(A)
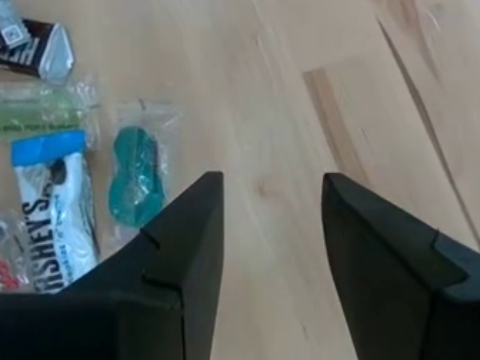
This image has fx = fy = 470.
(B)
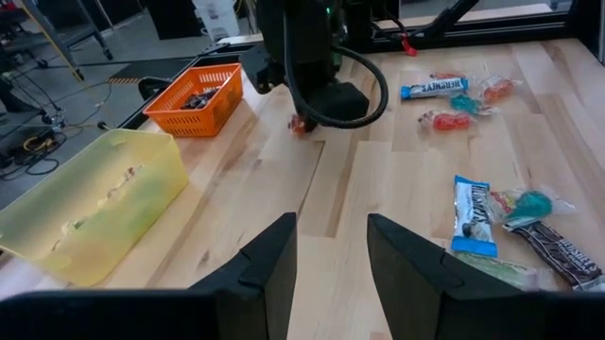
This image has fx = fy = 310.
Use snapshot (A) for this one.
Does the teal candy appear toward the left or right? left
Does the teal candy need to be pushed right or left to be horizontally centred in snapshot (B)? left
